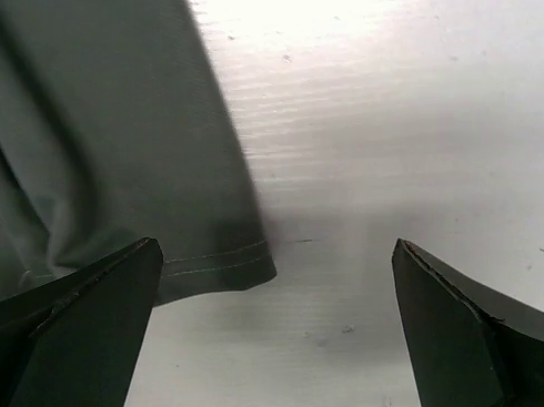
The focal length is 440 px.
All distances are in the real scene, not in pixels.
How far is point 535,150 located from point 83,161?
0.20 metres

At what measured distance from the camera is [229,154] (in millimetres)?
191

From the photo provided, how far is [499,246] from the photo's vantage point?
191 millimetres

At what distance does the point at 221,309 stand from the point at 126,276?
101mm

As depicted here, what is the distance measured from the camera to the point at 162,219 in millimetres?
205

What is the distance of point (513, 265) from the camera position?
193 millimetres

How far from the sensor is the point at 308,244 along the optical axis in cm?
20.1

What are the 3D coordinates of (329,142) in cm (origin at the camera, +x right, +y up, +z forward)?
(2.4, 2.6, 18.4)

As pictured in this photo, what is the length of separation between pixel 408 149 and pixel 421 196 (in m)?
0.02

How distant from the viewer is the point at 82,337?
99mm

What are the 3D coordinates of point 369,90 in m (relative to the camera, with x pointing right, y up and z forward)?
(0.040, 0.046, 0.176)

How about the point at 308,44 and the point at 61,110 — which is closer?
the point at 308,44

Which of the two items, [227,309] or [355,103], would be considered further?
[227,309]

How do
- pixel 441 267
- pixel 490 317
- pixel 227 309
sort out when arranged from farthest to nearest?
1. pixel 227 309
2. pixel 441 267
3. pixel 490 317

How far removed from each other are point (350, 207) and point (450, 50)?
7.6 cm

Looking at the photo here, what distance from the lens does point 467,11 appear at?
162 mm

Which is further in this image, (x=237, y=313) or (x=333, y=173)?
(x=237, y=313)

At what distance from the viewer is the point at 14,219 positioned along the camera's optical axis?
0.699 feet

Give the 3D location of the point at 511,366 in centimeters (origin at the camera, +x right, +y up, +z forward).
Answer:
(4.0, -2.7, 7.0)

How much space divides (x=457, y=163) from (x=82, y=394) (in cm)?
15.8

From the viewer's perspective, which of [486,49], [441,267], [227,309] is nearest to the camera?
[441,267]

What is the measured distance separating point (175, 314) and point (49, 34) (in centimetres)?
13.8

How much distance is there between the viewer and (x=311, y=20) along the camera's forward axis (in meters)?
0.17
